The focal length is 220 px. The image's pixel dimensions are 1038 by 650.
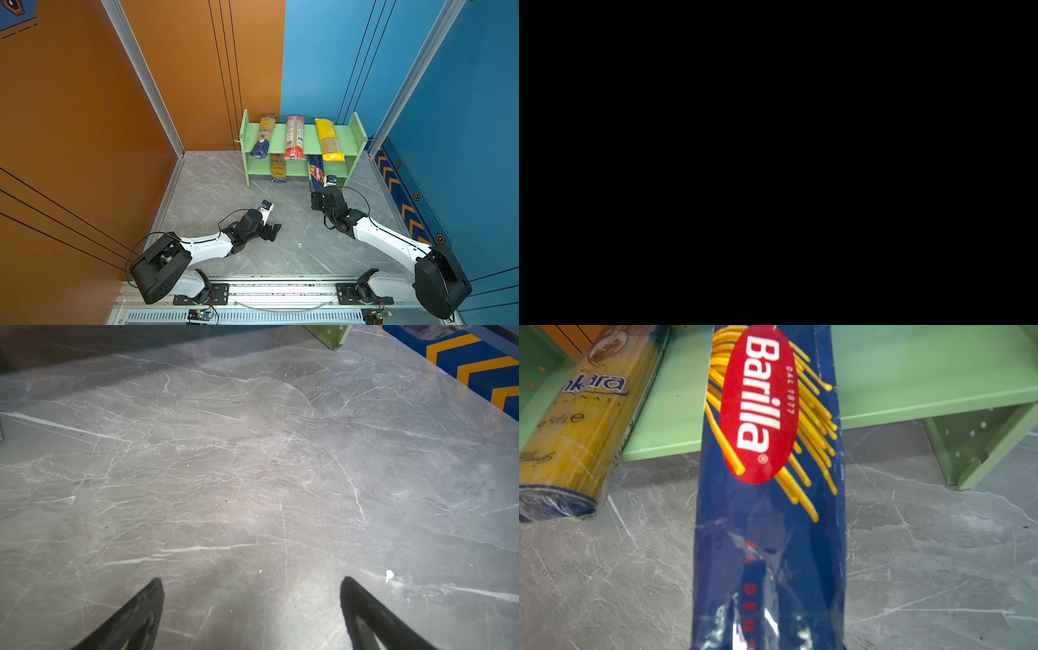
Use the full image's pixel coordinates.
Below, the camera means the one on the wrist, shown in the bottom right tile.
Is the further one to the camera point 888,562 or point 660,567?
point 660,567

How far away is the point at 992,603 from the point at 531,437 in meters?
0.396

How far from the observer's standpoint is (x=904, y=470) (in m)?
0.264

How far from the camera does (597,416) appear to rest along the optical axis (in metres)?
0.172

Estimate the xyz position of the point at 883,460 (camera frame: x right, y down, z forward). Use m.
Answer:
(0.129, -0.031, 0.276)

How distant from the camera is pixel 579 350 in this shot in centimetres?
42.1

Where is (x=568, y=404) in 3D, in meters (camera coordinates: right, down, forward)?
(-0.176, -0.065, 0.179)

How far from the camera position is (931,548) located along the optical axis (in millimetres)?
219

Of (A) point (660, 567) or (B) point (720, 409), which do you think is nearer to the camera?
(B) point (720, 409)

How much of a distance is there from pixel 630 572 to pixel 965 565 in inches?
14.57

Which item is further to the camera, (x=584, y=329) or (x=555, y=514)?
(x=584, y=329)

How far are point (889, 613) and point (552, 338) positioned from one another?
669 mm

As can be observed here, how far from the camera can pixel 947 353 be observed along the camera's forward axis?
0.162 m

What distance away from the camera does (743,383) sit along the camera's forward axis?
88 mm

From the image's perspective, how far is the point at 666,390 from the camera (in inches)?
8.55

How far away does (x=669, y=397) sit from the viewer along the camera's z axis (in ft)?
0.694

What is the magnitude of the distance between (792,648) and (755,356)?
100 millimetres
